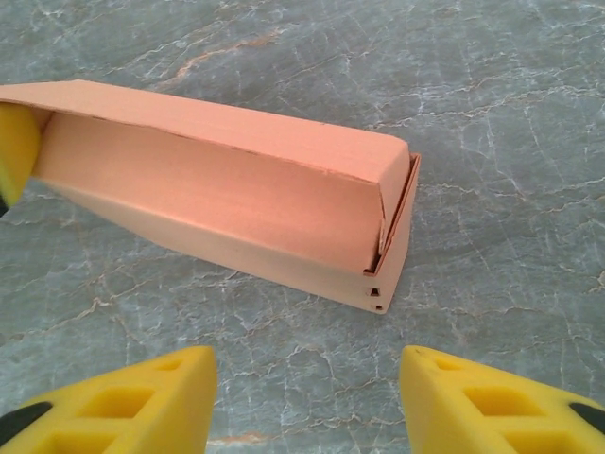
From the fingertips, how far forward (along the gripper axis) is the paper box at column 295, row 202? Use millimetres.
About 40 millimetres.

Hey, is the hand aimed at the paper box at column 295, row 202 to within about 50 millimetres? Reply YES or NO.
YES.

